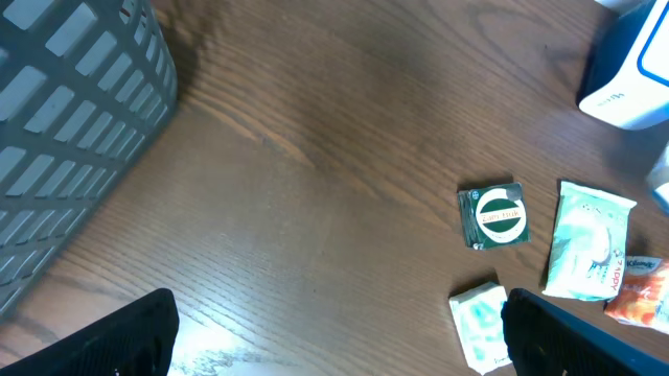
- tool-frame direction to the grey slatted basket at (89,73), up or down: Up.
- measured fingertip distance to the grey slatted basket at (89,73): 187 millimetres.
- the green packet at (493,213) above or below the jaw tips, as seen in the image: Above.
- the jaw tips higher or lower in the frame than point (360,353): Higher.
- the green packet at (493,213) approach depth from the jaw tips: 228 millimetres.
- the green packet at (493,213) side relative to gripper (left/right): Right.
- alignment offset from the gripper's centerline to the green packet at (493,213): 160 millimetres right, 102 millimetres down.
